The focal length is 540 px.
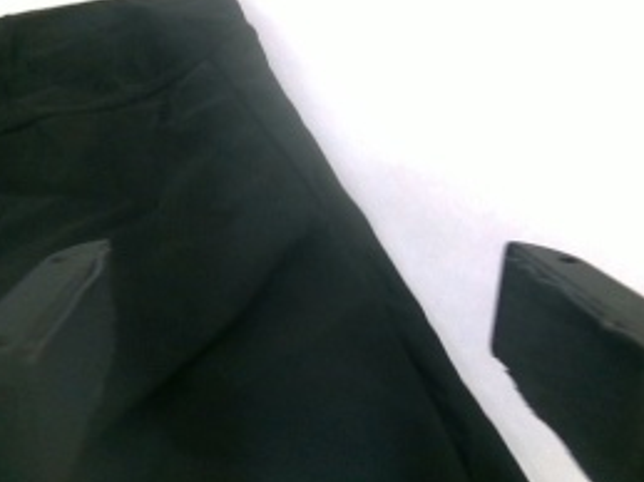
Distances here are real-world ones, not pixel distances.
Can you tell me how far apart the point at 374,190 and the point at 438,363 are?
0.072 meters

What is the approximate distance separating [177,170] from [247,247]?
0.157 ft

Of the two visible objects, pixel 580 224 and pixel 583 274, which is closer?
pixel 583 274

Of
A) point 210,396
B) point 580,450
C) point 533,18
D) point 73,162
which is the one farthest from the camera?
point 533,18

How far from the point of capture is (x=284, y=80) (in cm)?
23.6

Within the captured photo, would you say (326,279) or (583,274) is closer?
(583,274)

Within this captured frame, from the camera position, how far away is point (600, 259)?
189 mm

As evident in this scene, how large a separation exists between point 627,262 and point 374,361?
9.6 centimetres

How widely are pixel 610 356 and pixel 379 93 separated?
0.178 m

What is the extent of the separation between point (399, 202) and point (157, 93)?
4.12 inches

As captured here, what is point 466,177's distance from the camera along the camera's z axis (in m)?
0.207

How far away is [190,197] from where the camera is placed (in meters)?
0.188

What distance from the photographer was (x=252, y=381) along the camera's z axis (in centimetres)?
15.0

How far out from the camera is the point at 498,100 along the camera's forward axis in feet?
0.762

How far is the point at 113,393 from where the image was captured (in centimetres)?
13.7

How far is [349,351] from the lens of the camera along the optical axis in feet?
0.506

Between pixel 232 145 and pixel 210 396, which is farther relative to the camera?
pixel 232 145

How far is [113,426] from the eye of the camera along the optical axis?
5.25 inches

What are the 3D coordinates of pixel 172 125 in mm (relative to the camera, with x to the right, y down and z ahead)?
(-58, -45, 205)

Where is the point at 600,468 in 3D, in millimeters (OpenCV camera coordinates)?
(36, 30, 76)

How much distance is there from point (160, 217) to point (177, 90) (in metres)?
0.060

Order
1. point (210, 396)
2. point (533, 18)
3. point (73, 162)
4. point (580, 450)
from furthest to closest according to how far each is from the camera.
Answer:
point (533, 18) → point (73, 162) → point (210, 396) → point (580, 450)

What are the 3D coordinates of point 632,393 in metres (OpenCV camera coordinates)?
(0.037, 0.018, 0.070)
